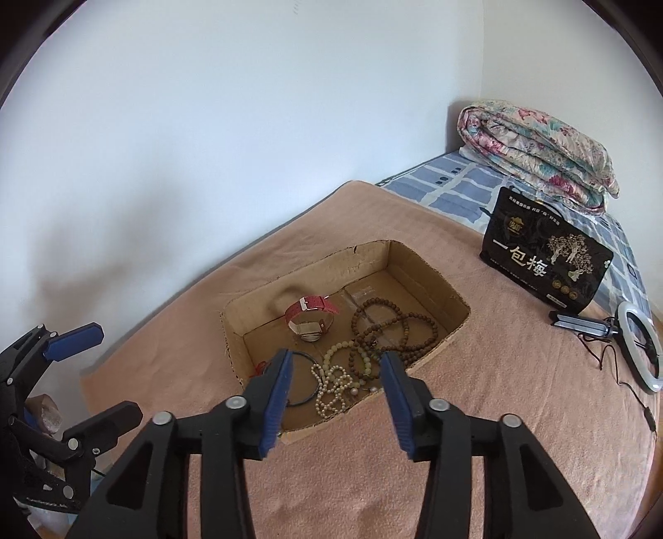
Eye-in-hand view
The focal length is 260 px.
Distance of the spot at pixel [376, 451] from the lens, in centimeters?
Looks like 22.5 centimeters.
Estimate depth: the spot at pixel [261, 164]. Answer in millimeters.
Depth: 398 millimeters.
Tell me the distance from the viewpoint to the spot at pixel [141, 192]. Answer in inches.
10.6 inches, roughly.
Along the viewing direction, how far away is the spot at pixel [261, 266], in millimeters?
420 millimeters.
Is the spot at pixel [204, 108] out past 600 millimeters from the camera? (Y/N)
N
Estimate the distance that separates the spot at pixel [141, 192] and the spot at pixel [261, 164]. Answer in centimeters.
It's about 21.1 centimeters.
